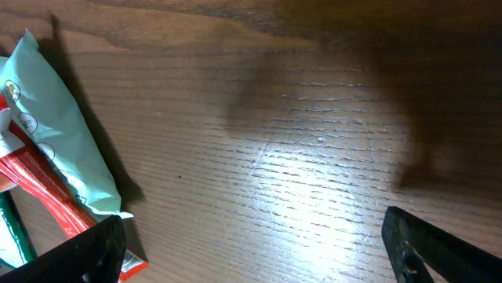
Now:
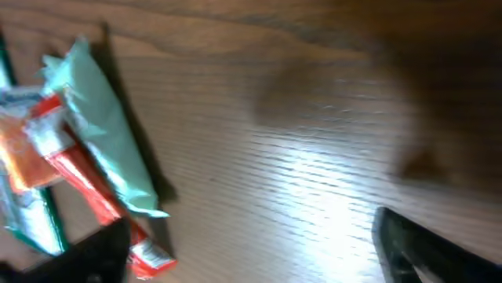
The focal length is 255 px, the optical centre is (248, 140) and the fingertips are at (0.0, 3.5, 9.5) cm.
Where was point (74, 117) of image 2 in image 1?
[24, 118]
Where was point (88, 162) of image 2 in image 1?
[42, 166]
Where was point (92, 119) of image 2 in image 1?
[45, 119]
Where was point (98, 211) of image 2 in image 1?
[59, 218]
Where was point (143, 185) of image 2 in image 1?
[104, 186]
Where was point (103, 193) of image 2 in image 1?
[61, 198]
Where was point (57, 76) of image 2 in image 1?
[2, 74]
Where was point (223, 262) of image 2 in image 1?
[196, 260]
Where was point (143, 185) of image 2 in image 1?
[105, 187]
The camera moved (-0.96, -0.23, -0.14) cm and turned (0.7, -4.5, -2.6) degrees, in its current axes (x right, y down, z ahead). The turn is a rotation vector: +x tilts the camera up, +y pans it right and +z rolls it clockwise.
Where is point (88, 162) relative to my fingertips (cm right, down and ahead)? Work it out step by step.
In image 1: (42, 166)
Lens distortion: small
Corrected for the turn = (42, 166) rotated by (-0.7, 4.5, 2.6) degrees = (72, 159)
Parallax in x = 72 − 88 = -16 px
Pixels from centre = 72 − 248 = -176 px
Depth = (focal length × move right − pixels from centre × move ahead) / parallax = (255 × (-0.96) − (-176) × (-0.14)) / (-16) = (-244.8 − 24.64) / (-16) = -269.44 / (-16) = 16.8 cm
Right of the camera = (x − centre x) × depth / focal length = (88 − 248) × 16.8 / 255 = -10.5 cm
Down from the camera = (y − centre y) × depth / focal length = (162 − 140) × 16.8 / 255 = 1.4 cm
From the fingertips = (right, down, depth) − fingertips = (-10.5, 1.4, 16.8) − (0.0, 3.5, 9.5) = (-10.5, -2.1, 7.3) cm
If I closed now, would that point be between the fingertips? no
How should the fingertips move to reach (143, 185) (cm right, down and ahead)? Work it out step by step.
In image 1: (104, 186)
Lens distortion: small
Corrected for the turn = (104, 186) rotated by (-0.7, 4.5, 2.6) degrees = (127, 181)
Parallax in x = 127 − 143 = -16 px
Pixels from centre = 127 − 248 = -121 px
Depth = (focal length × move right − pixels from centre × move ahead) / parallax = (255 × (-0.96) − (-121) × (-0.14)) / (-16) = (-244.8 − 16.94) / (-16) = -261.74 / (-16) = 16.4 cm
Right of the camera = (x − centre x) × depth / focal length = (143 − 248) × 16.4 / 255 = -6.8 cm
Down from the camera = (y − centre y) × depth / focal length = (185 − 140) × 16.4 / 255 = 2.9 cm
From the fingertips = (right, down, depth) − fingertips = (-6.8, 2.9, 16.4) − (0.0, 3.5, 9.5) = (-6.8, -0.6, 6.9) cm
If I closed now, would that point be between the fingertips? no
